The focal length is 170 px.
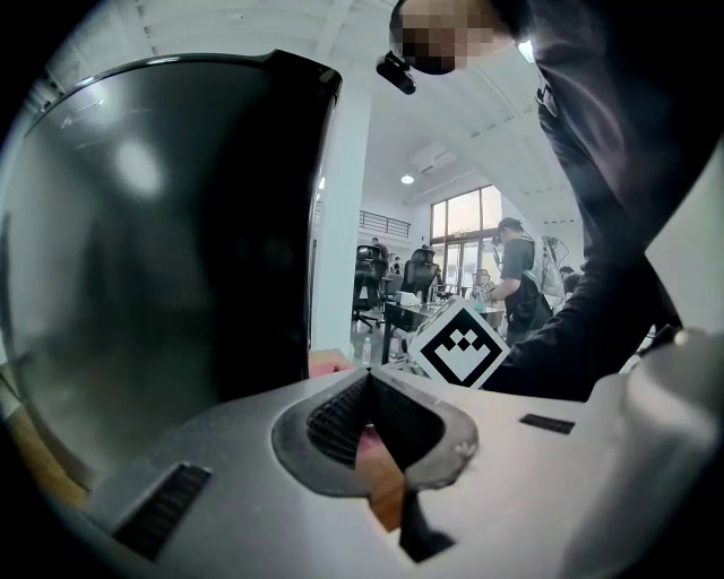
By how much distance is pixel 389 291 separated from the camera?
235.5 centimetres

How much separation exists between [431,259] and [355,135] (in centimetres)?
153.6

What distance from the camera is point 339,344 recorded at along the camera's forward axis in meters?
1.015

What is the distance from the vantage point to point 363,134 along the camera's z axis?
937 mm

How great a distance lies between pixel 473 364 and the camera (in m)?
0.115

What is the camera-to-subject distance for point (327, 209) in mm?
904

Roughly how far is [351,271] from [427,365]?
2.941 ft

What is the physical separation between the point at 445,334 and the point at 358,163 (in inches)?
45.30

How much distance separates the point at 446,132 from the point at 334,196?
5.455 feet

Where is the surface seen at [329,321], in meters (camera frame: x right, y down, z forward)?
(-0.206, 0.222, 0.975)

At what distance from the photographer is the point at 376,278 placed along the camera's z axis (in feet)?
7.242

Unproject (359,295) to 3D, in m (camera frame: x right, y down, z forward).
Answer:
(-0.077, 0.154, 2.228)

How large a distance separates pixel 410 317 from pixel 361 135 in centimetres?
128.3

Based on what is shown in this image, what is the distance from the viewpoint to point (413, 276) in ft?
6.574

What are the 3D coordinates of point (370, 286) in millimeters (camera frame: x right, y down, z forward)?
(71, 35, 2222)

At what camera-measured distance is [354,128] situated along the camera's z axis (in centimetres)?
90.7

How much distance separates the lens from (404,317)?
1.173 metres
